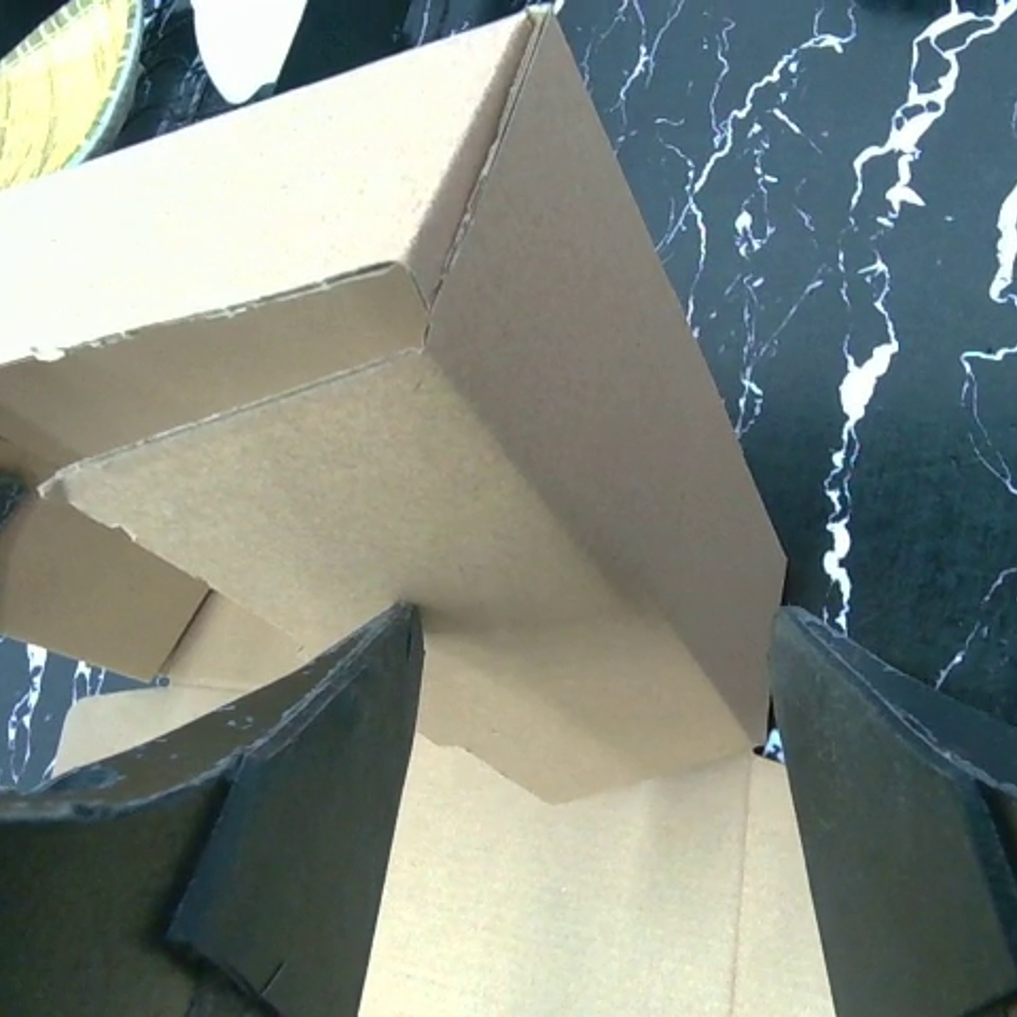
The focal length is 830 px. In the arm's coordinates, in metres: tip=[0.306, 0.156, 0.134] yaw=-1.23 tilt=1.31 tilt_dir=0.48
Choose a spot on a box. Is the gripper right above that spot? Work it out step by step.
Box: pixel (327, 354)
Going straight down, the gripper lands at: (626, 642)
Gap right in the image ≈ -0.002 m
Gap up in the image ≈ 0.019 m
Image right, in the arm's axes = (cos(yaw), sin(yaw)) = (cos(-1.23), sin(-1.23)) = (0.334, -0.942)
Image up, in the arm's axes = (-sin(yaw), cos(yaw)) = (0.942, 0.334)
Move = gap right × image right + gap up × image up = -0.002 × (0.334, -0.942) + 0.019 × (0.942, 0.334) = (0.017, 0.008) m
Target = tip + move = (0.306, 0.156) + (0.017, 0.008) = (0.323, 0.164) m
Length of the move = √(0.017² + 0.008²) = 0.019 m
Lined up (within 0.02 m)? 0.019 < 0.02, so yes
